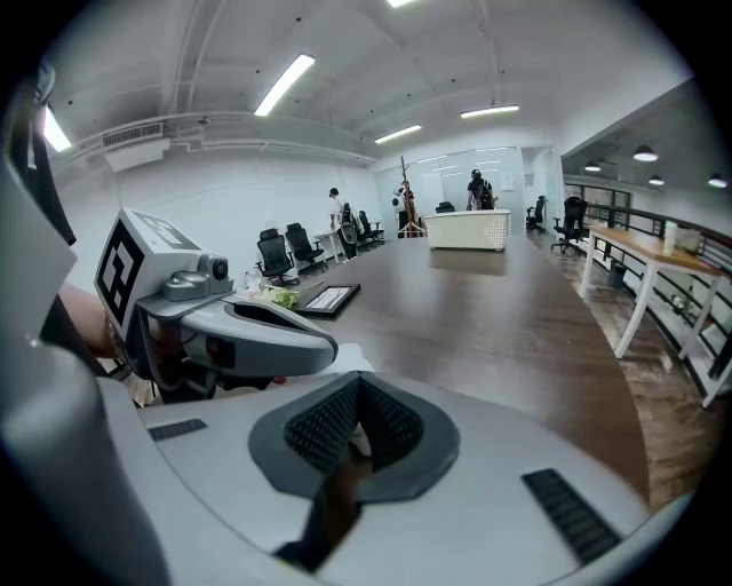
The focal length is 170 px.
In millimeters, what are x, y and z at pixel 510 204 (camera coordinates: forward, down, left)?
(3207, -2057, -3576)

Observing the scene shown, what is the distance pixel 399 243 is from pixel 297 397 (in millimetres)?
1018

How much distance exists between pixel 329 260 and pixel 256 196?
2.206 m

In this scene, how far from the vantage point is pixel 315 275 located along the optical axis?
3459 mm

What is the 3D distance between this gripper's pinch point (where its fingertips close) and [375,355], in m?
0.146

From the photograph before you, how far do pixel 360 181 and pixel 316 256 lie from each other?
10.204 ft

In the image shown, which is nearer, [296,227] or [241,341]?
[241,341]

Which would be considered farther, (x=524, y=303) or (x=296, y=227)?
(x=296, y=227)

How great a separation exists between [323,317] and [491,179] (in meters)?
5.126

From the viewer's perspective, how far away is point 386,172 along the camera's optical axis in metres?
4.861

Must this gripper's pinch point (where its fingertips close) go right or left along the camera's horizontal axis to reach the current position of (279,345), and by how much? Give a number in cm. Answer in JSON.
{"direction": "left", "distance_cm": 4.2}

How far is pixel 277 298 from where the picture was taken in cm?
41.1

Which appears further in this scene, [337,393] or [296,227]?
[296,227]

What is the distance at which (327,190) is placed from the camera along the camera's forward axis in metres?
4.164

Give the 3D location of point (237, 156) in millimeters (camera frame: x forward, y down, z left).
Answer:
(2483, -2657, 2533)

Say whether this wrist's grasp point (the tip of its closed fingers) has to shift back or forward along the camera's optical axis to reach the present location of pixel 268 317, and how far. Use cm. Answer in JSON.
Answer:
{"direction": "forward", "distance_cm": 3.5}

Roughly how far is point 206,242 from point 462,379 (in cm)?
378.8

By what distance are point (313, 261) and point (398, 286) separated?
142.30 inches

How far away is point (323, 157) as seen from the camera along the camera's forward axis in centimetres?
390.6

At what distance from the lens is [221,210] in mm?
2507

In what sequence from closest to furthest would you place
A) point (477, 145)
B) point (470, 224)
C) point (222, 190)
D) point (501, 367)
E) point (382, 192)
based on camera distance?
point (501, 367), point (470, 224), point (222, 190), point (477, 145), point (382, 192)

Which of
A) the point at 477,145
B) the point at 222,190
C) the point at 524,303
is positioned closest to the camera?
the point at 524,303

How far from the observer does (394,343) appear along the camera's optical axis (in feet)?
0.849

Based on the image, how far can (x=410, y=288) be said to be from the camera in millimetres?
422

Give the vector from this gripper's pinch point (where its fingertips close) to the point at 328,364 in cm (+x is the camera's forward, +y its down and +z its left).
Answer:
(0.4, -0.1, 1.7)

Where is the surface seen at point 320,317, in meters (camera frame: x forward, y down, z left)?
(0.374, 0.064, 0.095)

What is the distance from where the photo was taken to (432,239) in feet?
2.400
